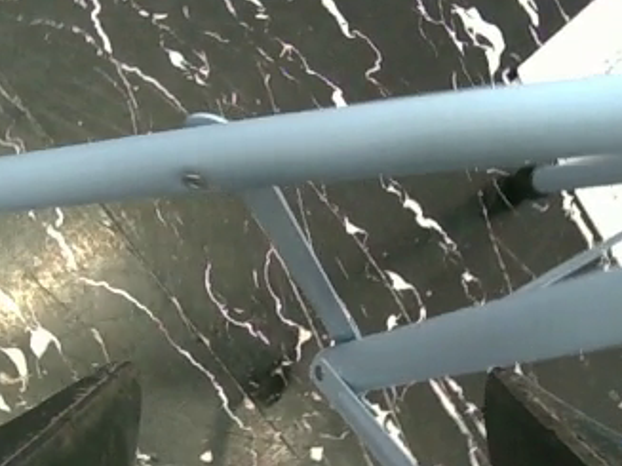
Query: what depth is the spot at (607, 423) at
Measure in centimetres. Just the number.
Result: 40.1
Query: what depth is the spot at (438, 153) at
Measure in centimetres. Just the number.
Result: 13.0
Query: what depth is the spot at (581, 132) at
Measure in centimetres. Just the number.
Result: 12.2
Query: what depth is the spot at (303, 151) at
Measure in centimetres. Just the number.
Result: 13.7
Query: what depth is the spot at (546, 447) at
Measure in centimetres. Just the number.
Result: 10.8
